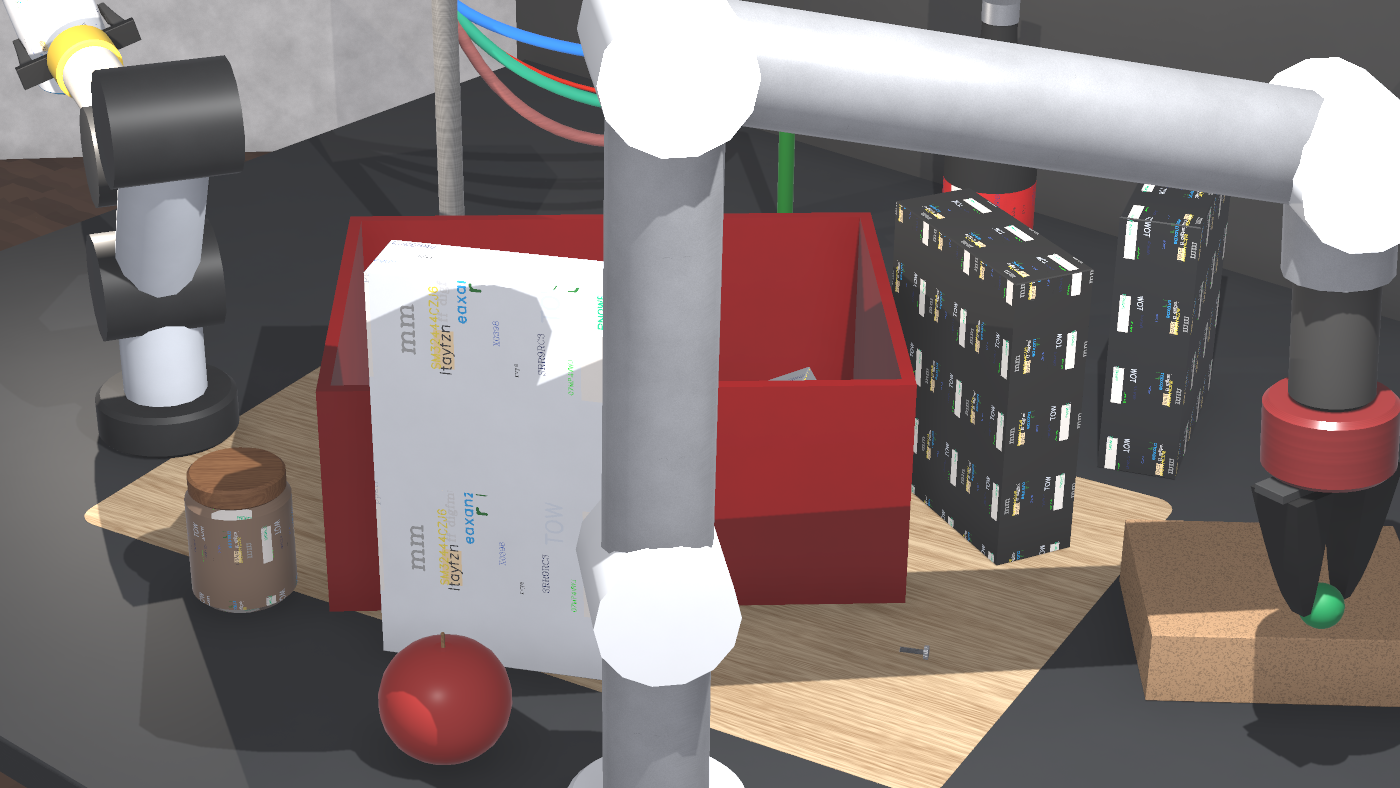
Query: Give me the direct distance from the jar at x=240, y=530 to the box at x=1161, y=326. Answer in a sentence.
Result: That's roughly 0.69 m.
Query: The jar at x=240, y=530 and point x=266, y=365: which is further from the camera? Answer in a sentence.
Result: Point x=266, y=365 is deeper.
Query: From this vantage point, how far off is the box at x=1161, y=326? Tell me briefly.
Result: Looks like 1.92 m.
